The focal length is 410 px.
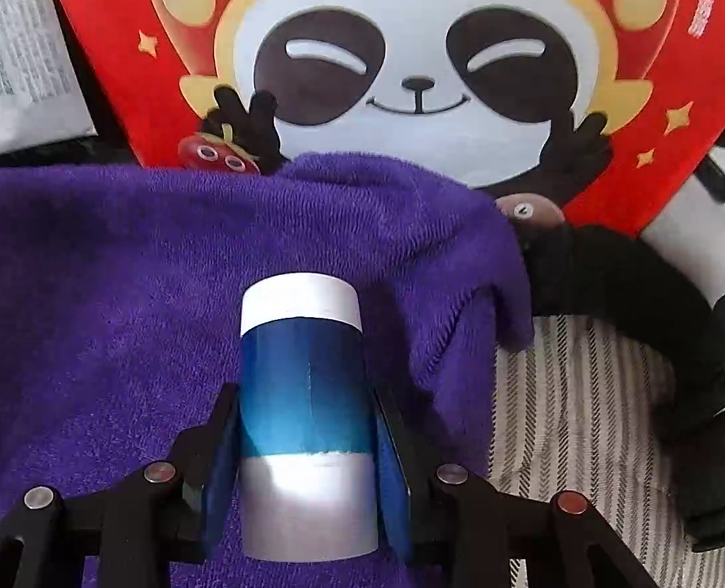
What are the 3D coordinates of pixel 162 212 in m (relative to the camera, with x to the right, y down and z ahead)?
(-0.070, -0.029, 0.128)

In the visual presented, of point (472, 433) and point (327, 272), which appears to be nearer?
point (472, 433)

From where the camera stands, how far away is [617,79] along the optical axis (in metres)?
0.089

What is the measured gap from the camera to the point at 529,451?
129 mm

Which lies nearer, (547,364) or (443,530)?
(443,530)

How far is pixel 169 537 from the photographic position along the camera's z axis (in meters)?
0.057

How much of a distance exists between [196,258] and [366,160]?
0.069m

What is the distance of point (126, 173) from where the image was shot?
124 millimetres

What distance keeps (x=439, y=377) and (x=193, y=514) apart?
0.246ft

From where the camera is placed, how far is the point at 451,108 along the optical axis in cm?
10.8

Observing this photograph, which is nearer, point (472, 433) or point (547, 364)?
point (472, 433)

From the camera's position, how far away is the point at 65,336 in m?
0.126

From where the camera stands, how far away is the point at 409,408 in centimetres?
12.1

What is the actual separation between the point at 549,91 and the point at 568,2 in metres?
0.029

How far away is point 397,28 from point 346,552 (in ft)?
0.407

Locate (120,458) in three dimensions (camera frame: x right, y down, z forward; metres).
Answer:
(-0.079, 0.056, 0.110)

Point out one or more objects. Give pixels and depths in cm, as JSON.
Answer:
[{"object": "red panda-print bag", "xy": [417, 8], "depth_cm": 8.2}, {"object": "black strap", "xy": [649, 293], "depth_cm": 13.6}, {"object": "purple towel", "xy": [66, 319], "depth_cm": 12.9}]

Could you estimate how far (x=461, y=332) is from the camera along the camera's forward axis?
11.0 cm
